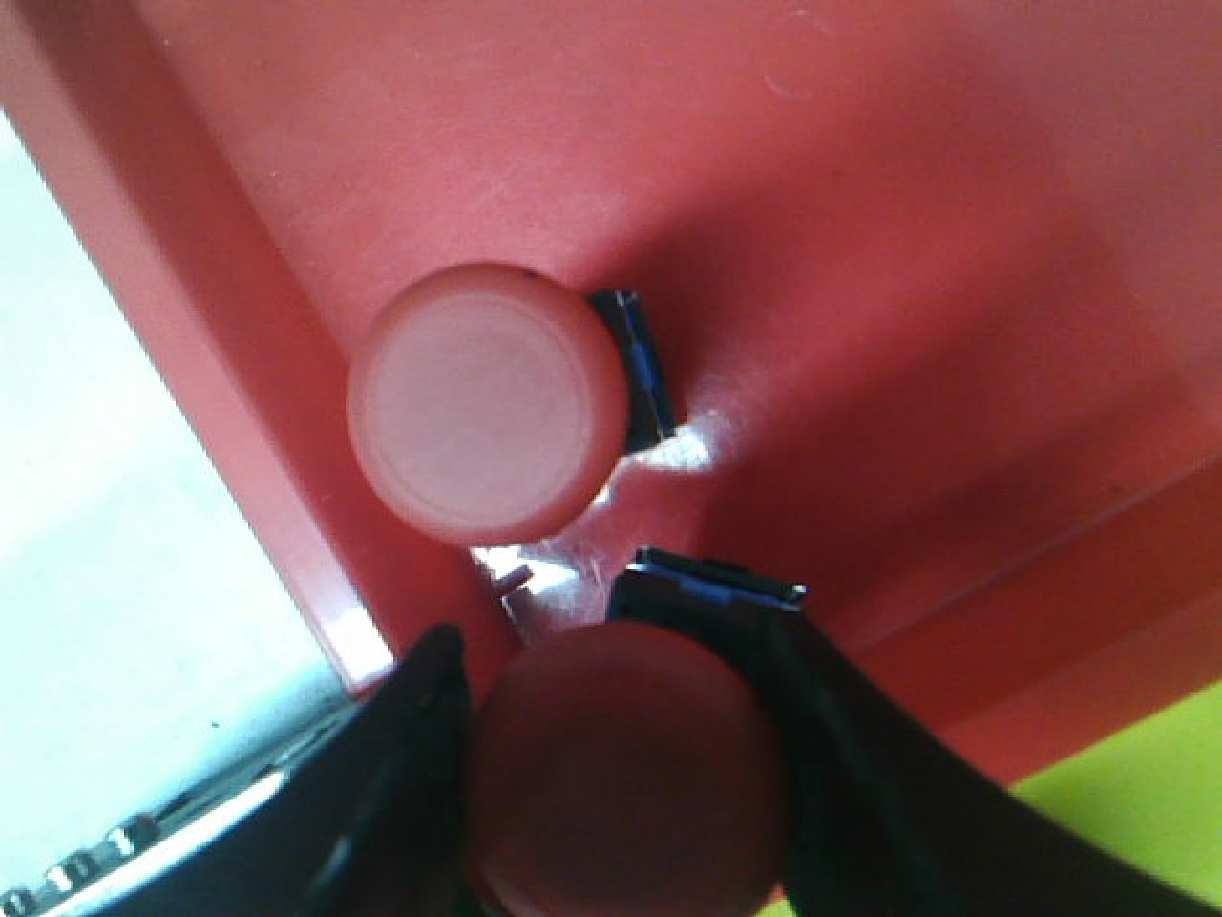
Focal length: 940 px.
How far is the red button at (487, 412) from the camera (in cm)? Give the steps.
Real size ≈ 3.7 cm
Endpoints: (487, 264), (487, 543)
Size in the image = 543 − 264 = 279 px
Distance = focal length × real size ÷ size in the image = 940 × 3.7 ÷ 279 = 12.5 cm
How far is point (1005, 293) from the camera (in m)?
0.185
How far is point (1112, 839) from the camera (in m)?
0.191
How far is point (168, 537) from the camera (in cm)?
21.8
